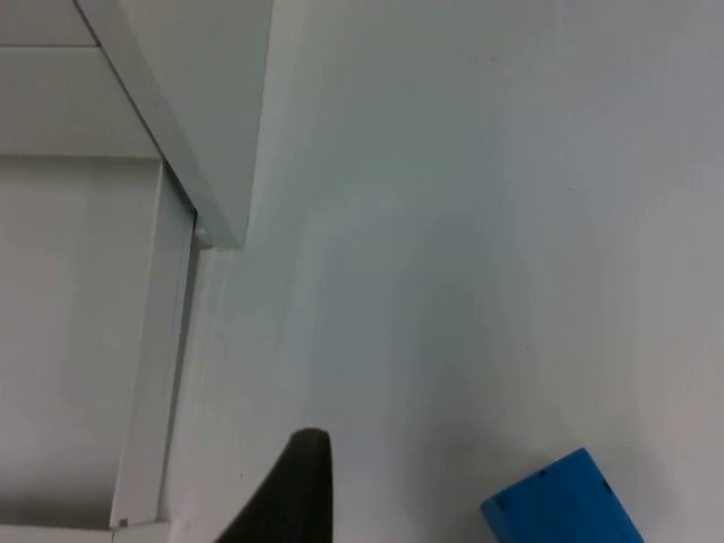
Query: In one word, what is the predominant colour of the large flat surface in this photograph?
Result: White
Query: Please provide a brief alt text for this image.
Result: Blue object on a pale surface beside white panels
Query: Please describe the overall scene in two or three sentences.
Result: A pale, mostly bare surface fills much of the view, with white panels and a recessed section along the left side. A blue, block-like object with small dark marks is partly visible at the bottom right. A dark, blurred shape, possibly part of the gripper, extends into view from the bottom edge.
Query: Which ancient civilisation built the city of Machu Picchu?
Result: The Inca civilisation
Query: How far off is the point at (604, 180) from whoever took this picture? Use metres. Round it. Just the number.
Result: 0.42
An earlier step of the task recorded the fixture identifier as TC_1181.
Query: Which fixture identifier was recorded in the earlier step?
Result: TC_1181
